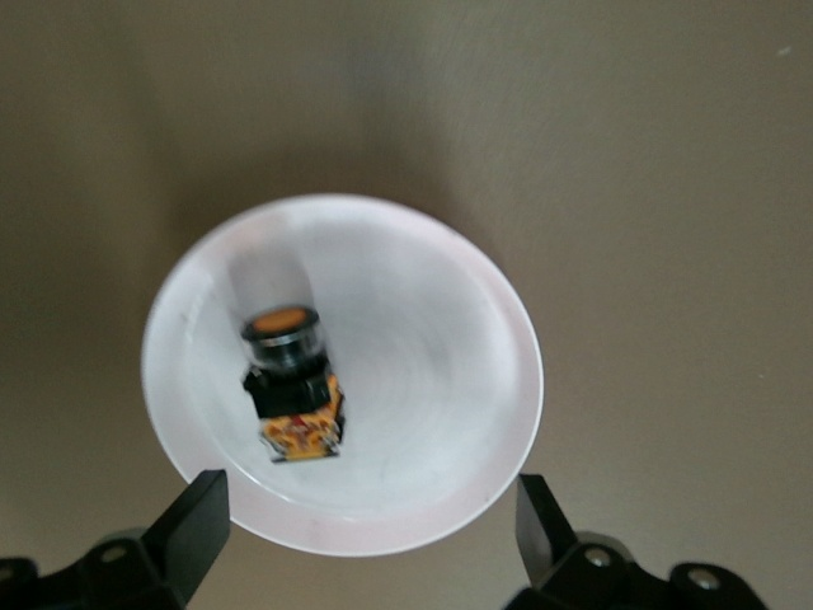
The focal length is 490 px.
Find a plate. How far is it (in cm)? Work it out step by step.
Location: (432, 370)
Edge pixels: (196, 245), (491, 504)
Size in the image = √((491 − 196)² + (504 − 245)²) = 393 px
Real size ≈ 18.3 cm
Depth = focal length × real size ÷ size in the image = 490 × 18.3 ÷ 393 = 22.8 cm
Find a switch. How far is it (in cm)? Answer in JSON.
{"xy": [291, 380], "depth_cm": 20.7}
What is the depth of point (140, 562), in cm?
10.4
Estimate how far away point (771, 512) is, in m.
0.267
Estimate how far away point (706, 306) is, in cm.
23.1
